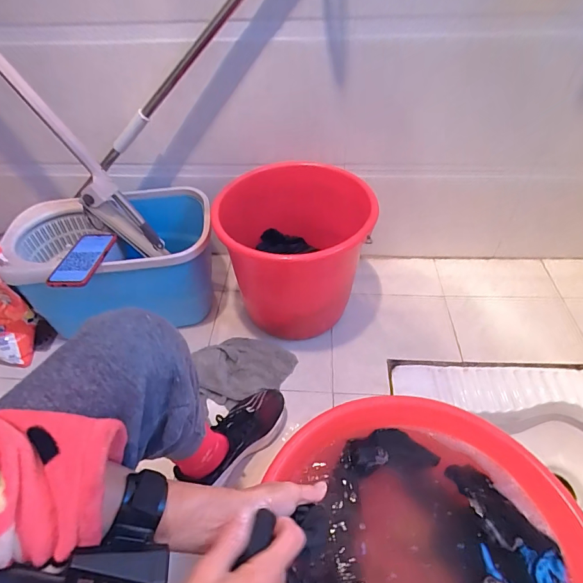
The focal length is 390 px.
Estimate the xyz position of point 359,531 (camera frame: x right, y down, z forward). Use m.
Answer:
(0.104, 0.367, 0.593)

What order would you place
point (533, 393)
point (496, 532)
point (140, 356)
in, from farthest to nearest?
point (533, 393), point (496, 532), point (140, 356)

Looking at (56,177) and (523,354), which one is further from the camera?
(56,177)

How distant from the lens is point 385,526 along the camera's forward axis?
601mm

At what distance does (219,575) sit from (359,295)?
2.885 ft

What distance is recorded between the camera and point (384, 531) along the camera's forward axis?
596 millimetres

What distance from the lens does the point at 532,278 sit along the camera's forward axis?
3.694 feet

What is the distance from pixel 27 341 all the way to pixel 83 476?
2.872ft

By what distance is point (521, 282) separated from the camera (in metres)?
1.119

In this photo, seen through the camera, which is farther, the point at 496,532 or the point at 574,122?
the point at 574,122

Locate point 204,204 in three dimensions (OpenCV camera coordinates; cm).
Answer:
(-23.3, -23.1, 103.1)

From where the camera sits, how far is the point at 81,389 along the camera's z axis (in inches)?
13.28

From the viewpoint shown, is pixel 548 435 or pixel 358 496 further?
pixel 548 435

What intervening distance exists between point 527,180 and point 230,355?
0.906 m

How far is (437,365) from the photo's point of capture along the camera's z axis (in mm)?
938

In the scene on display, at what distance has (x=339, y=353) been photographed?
3.154 ft

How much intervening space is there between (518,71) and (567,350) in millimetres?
660

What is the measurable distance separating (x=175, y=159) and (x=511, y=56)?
0.824m

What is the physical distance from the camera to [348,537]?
1.926ft

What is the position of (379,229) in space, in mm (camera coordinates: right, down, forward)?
(259, -184, 1139)

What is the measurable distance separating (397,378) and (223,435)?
0.448 meters

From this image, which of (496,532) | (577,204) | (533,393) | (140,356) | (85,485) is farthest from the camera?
(577,204)

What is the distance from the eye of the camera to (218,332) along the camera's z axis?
1040 millimetres
